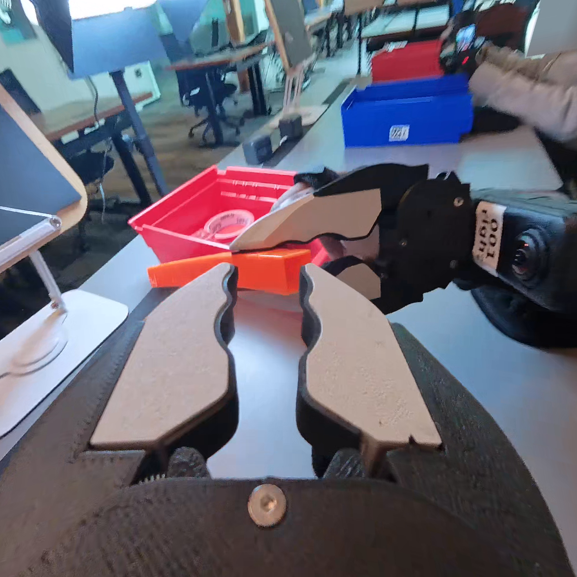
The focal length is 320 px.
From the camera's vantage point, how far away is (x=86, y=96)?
4.490 metres

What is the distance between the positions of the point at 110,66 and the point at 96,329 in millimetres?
460

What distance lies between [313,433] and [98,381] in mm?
52

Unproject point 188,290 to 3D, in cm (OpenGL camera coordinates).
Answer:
(-3.4, -0.1, -10.5)

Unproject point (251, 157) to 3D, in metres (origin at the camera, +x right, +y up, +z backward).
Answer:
(-0.101, 0.345, -0.830)

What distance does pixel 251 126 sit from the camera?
3679 millimetres

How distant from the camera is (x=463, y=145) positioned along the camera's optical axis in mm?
763

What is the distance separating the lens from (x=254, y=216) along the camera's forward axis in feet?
2.013

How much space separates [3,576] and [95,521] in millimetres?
14

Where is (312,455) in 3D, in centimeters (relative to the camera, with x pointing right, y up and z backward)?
(2.1, -15.4, -29.2)

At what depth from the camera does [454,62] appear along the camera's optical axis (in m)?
0.854

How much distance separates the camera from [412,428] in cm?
6.7

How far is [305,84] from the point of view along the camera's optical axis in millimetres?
4467

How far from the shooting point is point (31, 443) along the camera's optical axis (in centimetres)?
5.9

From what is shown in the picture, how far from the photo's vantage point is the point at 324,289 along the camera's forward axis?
10.9 centimetres

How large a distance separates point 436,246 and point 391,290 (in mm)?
39

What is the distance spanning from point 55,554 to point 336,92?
1.566m

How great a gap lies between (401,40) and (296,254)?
9.032ft
